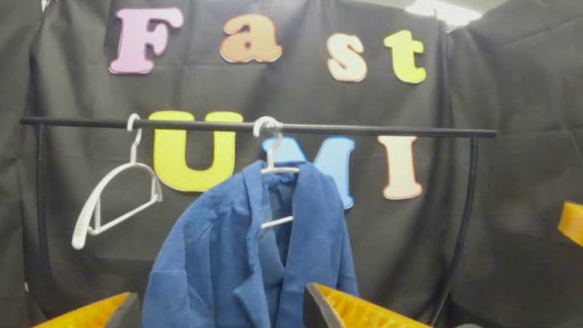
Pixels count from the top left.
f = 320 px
How far back is pixel [131, 278] relative to pixel [328, 234], as seen by the camera? Give it in inches. Use a full sentence.

The front-to-back separation from pixel [328, 234] back to pixel [131, 278] is 16 inches.

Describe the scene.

A blue jacket on a white hanger and an empty white hanger are on a black rail in front of a dark fabric backdrop. Colourful letters on the backdrop spell "Fast UMI". Orange-yellow gripper parts show at the bottom and right edges.

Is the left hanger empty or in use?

Empty

Pixel [194, 119] and the blue jacket at [240, 296]: which of them is farther from the lens? Use a full sentence.

Between pixel [194, 119] and the blue jacket at [240, 296], the one lying at greater depth is pixel [194, 119].

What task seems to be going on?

Handling clothes on a rack

depth from camera for pixel [277, 153]
Give it in inches. Use a full sentence.

Along the camera's viewing axis, pixel [277, 153] is 47 inches out.

